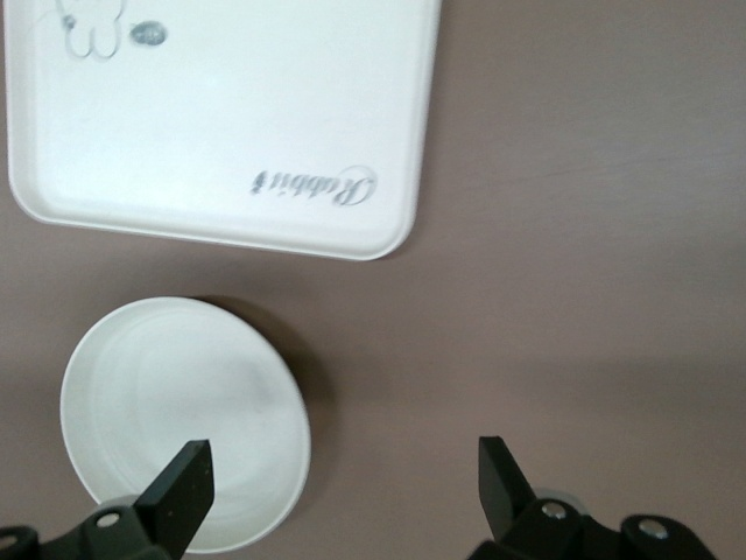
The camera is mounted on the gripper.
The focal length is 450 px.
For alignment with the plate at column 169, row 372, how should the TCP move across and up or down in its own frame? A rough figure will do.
left: 145 millimeters / down: 30 millimeters
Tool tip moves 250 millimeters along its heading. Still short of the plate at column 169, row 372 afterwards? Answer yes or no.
no
